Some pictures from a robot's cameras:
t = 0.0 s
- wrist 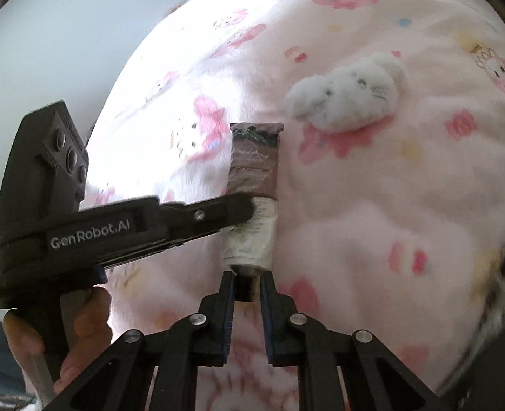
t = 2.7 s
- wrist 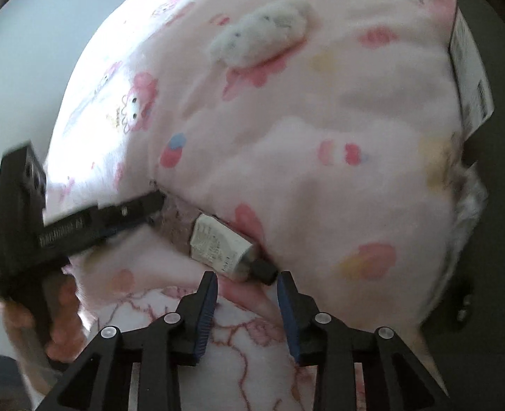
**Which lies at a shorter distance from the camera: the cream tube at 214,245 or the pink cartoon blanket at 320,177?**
the pink cartoon blanket

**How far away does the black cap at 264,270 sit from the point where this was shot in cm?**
12.1 centimetres

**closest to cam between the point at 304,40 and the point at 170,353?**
the point at 170,353

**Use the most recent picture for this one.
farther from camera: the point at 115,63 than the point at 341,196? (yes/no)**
yes

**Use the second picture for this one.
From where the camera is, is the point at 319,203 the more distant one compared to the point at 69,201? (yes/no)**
no

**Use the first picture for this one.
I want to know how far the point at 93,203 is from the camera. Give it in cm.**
32.0 centimetres

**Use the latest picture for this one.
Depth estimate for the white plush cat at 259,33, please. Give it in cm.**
12.7 centimetres

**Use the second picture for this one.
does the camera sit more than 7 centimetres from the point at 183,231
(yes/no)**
yes

